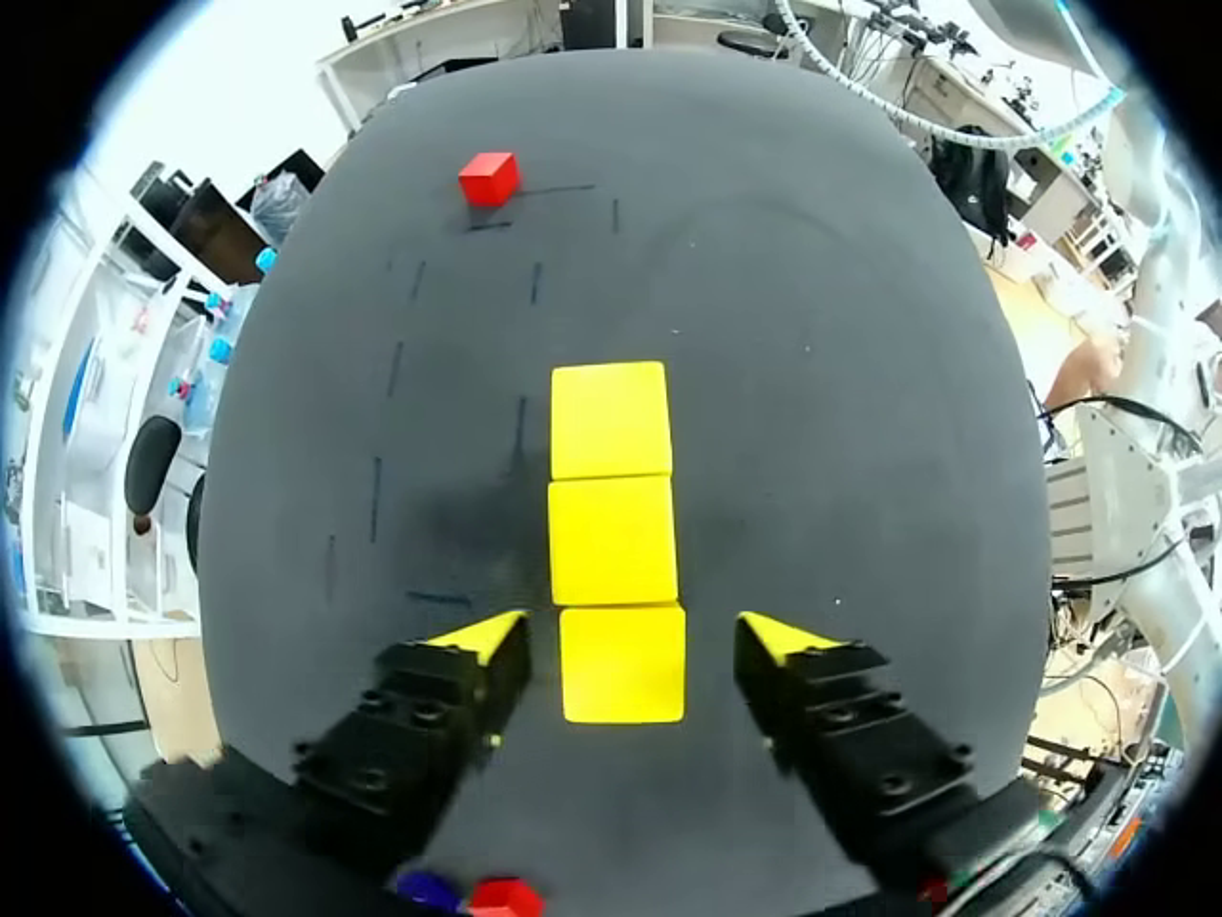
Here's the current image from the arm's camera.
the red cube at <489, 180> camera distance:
207 millimetres
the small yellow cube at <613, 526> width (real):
30 millimetres
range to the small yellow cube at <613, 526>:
95 millimetres
